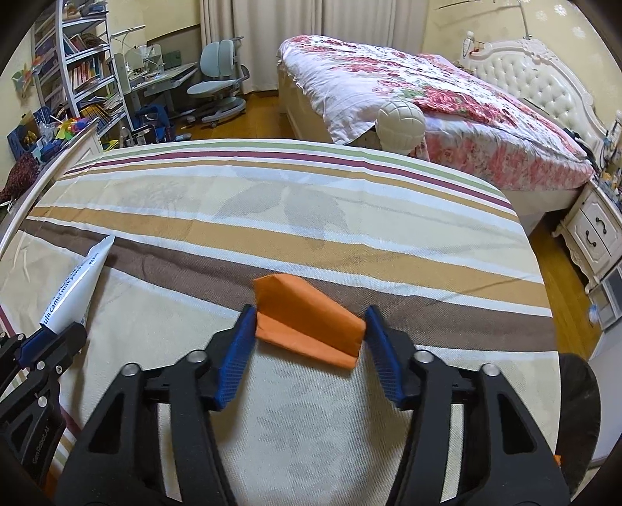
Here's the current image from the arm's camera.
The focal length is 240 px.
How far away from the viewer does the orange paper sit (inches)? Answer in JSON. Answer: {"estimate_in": 4.3}
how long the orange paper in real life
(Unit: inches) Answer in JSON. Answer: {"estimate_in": 2.2}
